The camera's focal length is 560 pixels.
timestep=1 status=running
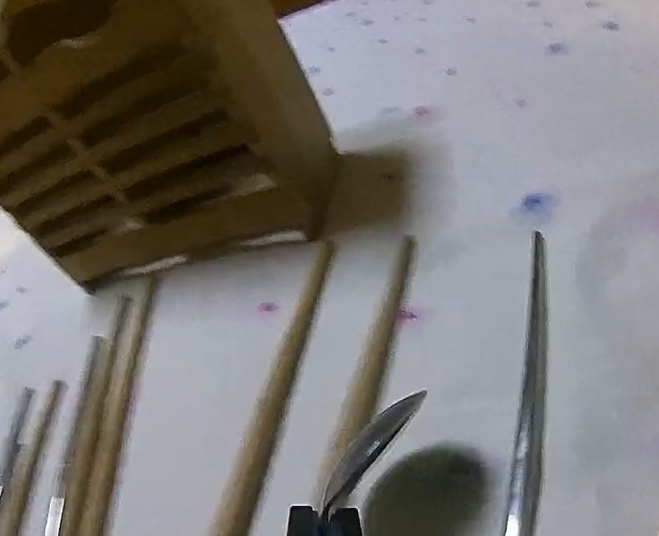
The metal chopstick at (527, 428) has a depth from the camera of 5.1 in.
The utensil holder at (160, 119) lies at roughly 7.6 in from the camera.
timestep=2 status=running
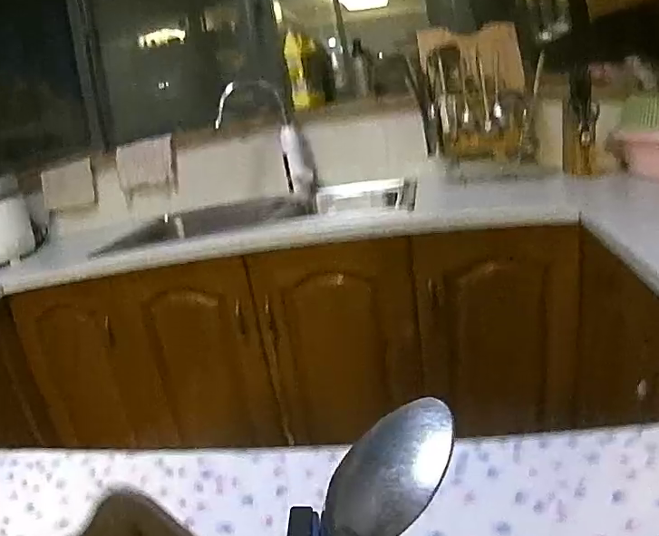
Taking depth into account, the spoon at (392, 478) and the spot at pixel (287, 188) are 62.2 in apart.
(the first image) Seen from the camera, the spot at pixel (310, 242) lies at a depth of 8.7 in.
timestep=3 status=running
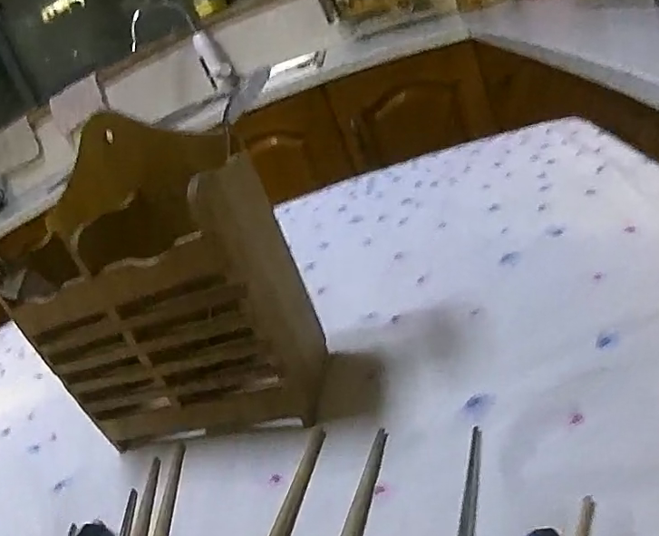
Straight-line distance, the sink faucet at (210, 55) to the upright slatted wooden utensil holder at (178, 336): 58.7 in.
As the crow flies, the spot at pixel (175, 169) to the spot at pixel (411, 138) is 40.8 in.
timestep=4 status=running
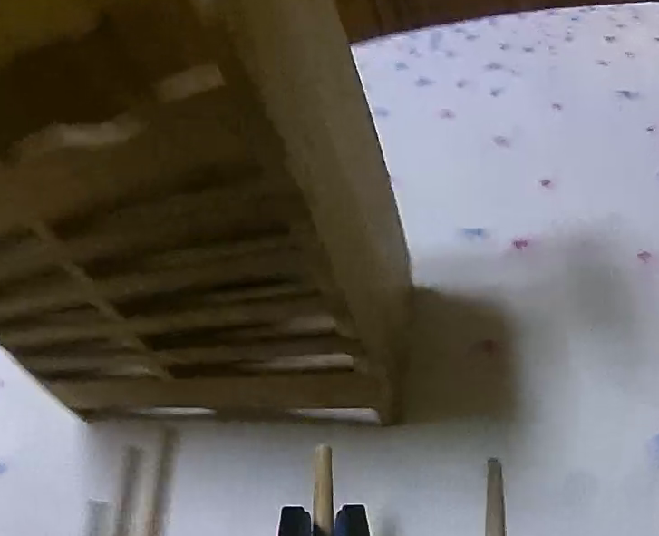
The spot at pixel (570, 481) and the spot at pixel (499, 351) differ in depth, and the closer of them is the spot at pixel (570, 481).
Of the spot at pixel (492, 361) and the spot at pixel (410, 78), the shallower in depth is the spot at pixel (492, 361).
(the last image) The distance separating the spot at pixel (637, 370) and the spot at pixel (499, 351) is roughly 1.8 in.
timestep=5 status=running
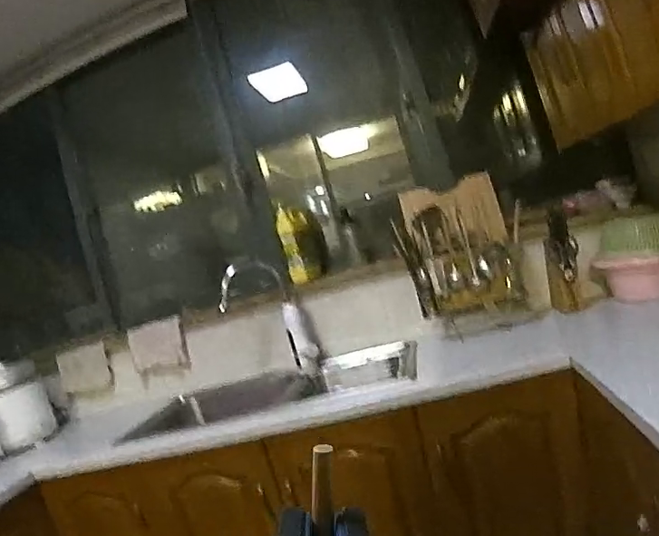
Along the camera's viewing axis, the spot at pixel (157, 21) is 73.7 in out.
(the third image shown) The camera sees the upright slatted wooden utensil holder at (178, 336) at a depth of 10.3 in.
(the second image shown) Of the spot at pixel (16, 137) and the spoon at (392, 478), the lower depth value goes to the spoon at (392, 478).
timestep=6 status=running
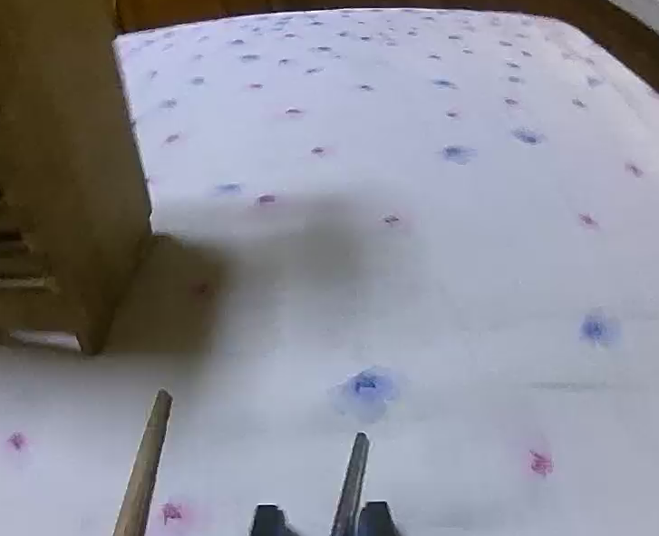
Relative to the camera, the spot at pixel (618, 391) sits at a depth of 5.4 in.
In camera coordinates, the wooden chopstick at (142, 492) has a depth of 4.9 in.
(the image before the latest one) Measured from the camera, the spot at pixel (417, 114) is 70.4 in away.
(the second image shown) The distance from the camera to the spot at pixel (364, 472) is 4.1 in.
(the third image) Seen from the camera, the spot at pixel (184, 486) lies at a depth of 10.5 in.
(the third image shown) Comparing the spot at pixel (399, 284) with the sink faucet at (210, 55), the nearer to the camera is the spot at pixel (399, 284).
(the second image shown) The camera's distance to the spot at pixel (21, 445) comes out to 49.9 in.
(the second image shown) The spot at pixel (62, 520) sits 16.2 in from the camera.
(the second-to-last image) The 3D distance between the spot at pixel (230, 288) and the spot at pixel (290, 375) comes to 16.3 in.
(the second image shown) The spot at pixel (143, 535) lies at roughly 6.2 in from the camera.
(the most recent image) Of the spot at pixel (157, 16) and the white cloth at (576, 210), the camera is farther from the spot at pixel (157, 16).
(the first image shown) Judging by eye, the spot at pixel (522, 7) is 12.4 in from the camera.
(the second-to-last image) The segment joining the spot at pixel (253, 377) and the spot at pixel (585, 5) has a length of 55.4 in.
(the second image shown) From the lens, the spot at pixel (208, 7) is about 67.2 in away.
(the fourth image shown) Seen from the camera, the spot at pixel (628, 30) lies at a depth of 13.1 in.
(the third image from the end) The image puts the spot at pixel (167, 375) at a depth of 6.9 in.
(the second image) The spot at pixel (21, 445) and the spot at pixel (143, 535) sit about 54.9 in from each other.
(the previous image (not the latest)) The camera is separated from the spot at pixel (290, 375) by 63.5 in.
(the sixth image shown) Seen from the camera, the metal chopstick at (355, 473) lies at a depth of 4.9 in.
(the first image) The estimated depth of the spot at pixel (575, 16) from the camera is 11.0 in.
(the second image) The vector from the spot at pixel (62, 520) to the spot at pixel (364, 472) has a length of 16.8 in.
